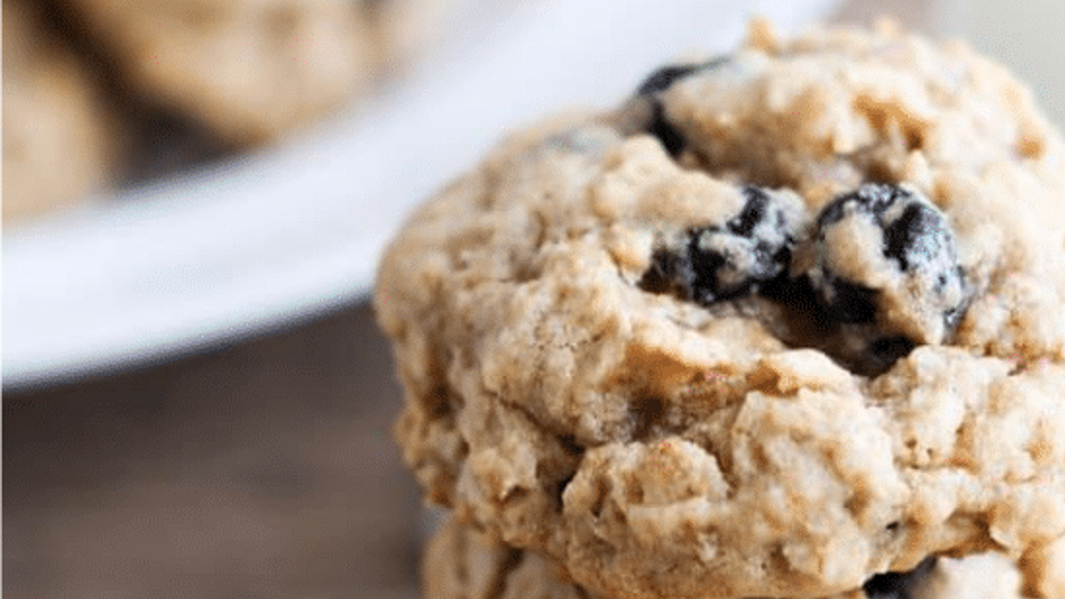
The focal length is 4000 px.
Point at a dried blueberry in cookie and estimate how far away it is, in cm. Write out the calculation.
Position in the image: (885, 274)
Endpoints: (862, 185), (905, 351)
Size in the image = √((905 − 862)² + (351 − 185)²) = 171 px
Real size ≈ 1.5 cm
Distance = focal length × real size ÷ size in the image = 4000 × 1.5 ÷ 171 = 35.1 cm
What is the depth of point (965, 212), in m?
0.344
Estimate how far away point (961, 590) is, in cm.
35.1
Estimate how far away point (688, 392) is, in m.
0.333
